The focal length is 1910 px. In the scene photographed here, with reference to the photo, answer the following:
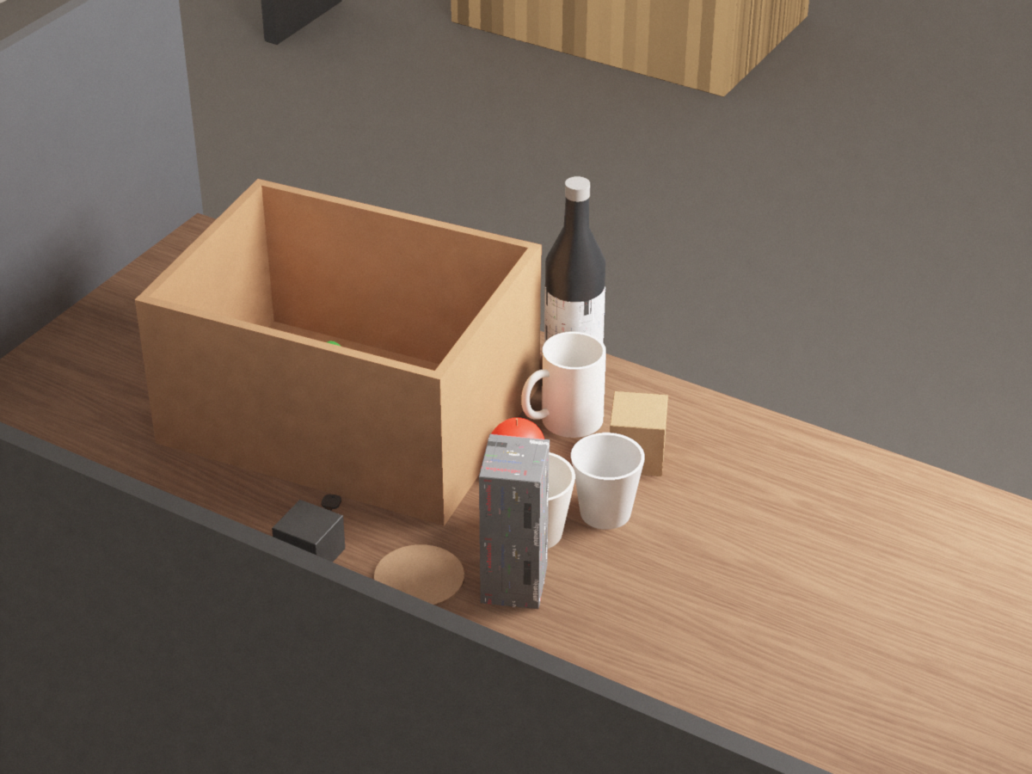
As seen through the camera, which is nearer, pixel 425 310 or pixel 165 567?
pixel 165 567

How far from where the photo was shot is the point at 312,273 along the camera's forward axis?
2532 mm

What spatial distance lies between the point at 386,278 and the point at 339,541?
41.3 cm

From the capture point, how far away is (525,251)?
2368mm

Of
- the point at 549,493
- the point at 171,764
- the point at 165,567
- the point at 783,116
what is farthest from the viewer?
the point at 783,116

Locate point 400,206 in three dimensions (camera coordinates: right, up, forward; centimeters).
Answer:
(-26.2, 40.8, 431.7)

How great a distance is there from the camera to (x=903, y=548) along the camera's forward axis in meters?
2.253

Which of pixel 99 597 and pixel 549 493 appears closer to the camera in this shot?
pixel 99 597

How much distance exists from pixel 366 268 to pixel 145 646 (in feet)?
2.359

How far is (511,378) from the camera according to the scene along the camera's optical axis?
2.385 metres

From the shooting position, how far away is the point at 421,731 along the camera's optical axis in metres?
1.759

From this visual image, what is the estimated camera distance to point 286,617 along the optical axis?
69.86 inches

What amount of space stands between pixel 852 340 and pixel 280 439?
1.885 m

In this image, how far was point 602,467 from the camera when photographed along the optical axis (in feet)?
7.550

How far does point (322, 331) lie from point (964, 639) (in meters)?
0.956

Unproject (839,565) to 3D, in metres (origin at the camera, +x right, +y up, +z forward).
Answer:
(0.378, -0.208, 2.229)

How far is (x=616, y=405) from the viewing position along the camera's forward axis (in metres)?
2.346

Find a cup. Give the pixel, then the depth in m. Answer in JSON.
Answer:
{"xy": [606, 478], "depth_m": 2.215}
